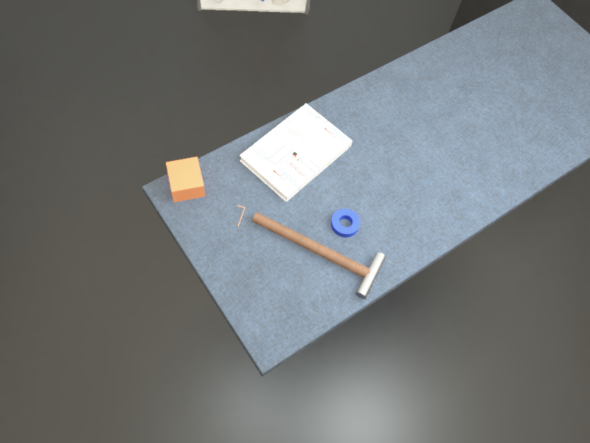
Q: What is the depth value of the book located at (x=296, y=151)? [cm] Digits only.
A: 141
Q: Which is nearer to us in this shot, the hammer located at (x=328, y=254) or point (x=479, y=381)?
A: hammer located at (x=328, y=254)
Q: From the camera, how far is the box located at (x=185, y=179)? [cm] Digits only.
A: 132
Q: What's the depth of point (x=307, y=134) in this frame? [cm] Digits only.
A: 143
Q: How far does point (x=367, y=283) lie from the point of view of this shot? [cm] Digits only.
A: 126
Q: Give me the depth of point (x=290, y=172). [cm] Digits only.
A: 138
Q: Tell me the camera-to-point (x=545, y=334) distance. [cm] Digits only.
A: 216
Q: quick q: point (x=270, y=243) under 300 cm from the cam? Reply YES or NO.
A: YES
